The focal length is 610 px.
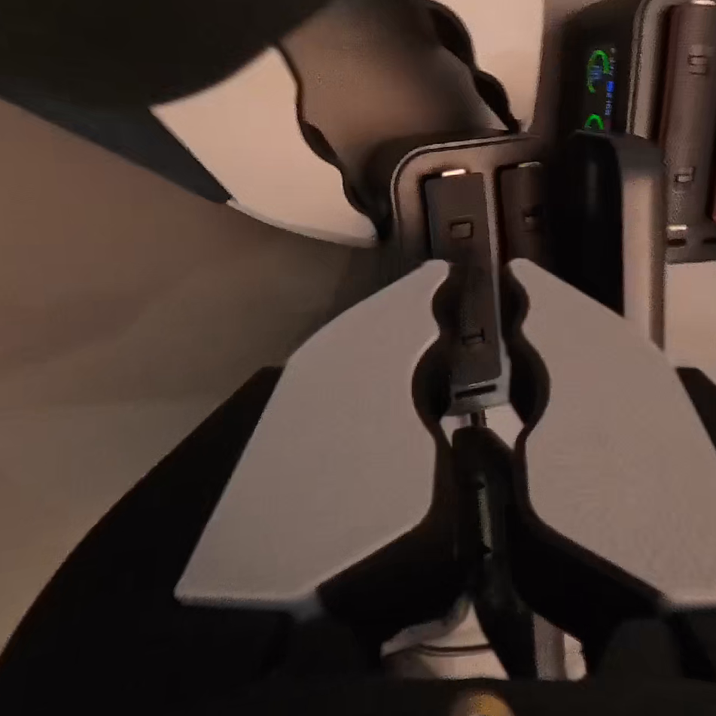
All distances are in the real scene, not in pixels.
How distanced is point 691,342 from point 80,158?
22.3cm

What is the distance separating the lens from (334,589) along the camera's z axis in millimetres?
69

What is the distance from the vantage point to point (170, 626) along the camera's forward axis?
0.068 meters

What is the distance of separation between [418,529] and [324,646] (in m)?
0.016

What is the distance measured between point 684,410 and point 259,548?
5.9 centimetres

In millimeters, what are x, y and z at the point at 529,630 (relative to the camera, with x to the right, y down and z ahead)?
(51, 78, 174)

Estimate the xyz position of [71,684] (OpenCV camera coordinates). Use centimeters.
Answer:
(-2.5, 3.0, 6.6)

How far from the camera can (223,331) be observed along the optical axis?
0.692ft

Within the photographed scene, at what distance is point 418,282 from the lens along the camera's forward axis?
11.7cm

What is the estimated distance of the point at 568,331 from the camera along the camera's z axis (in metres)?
0.098

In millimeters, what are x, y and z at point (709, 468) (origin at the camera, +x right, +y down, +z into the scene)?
(45, 14, 72)

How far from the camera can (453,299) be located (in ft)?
0.402

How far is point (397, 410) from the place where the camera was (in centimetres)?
8.8

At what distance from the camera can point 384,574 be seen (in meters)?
0.071

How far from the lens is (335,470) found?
0.267ft

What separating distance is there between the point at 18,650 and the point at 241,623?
2.1 cm
